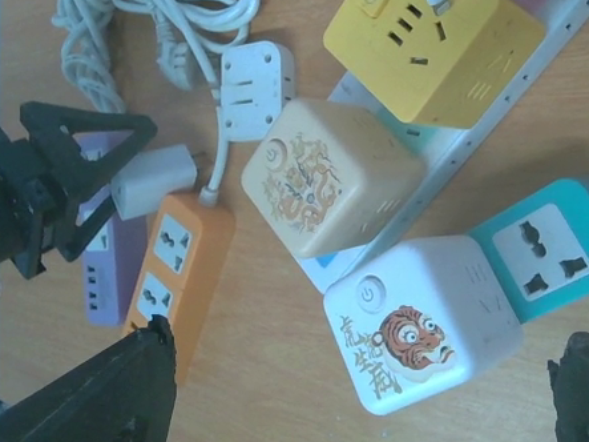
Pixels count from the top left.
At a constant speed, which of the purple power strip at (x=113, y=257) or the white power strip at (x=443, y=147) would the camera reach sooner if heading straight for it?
the white power strip
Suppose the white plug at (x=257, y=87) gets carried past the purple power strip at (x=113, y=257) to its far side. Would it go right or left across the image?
left
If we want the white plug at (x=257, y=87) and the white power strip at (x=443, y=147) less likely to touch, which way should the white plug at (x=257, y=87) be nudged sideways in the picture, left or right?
left
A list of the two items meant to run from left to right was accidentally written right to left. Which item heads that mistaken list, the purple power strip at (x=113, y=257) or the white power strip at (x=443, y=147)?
the white power strip
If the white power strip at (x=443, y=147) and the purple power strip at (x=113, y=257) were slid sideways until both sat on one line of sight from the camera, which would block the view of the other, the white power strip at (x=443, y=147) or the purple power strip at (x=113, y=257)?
the white power strip
